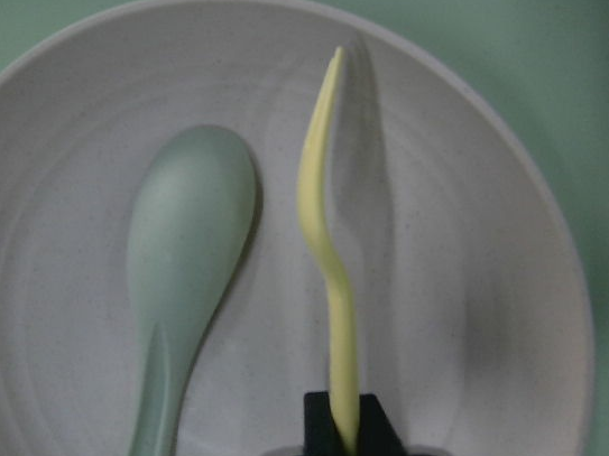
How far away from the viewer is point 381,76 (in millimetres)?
142

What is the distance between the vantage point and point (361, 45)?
5.42 inches

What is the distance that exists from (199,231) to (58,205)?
4.6 centimetres

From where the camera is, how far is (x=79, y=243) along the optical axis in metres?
0.163

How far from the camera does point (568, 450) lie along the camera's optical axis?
0.467 ft

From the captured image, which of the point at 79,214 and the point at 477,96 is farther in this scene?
the point at 79,214

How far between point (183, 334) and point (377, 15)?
0.112 metres

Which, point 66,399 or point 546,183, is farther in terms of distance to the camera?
point 66,399

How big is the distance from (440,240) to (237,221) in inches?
2.36

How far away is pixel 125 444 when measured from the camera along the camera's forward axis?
0.551 feet

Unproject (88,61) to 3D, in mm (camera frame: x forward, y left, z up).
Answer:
(143, 59, 46)

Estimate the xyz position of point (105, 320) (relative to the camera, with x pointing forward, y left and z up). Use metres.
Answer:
(0.167, 0.064, -0.030)

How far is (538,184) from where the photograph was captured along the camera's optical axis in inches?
5.42

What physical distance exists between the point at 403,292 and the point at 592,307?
5.6cm

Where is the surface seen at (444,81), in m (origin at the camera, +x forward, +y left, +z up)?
(0.137, -0.037, 0.038)

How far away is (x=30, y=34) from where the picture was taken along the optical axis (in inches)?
6.52

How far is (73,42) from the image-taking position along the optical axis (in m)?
0.139

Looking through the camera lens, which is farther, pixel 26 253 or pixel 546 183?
pixel 26 253

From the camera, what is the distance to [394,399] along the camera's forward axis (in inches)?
6.29

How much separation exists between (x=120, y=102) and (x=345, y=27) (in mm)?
68

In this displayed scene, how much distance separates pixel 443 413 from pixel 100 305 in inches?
4.43
